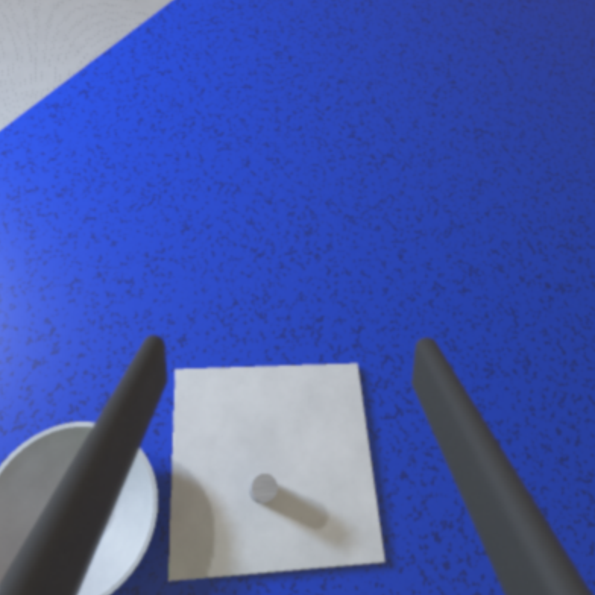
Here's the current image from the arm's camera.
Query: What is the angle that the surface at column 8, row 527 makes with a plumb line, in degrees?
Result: 37
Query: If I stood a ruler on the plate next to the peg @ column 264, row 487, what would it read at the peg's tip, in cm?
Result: 4.6
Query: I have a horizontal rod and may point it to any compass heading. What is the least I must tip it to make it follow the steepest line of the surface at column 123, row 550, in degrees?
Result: 51
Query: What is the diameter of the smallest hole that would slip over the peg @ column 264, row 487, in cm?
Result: 2.3
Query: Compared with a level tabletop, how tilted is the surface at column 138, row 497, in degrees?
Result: 51
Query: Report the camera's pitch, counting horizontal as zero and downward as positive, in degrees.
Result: 65
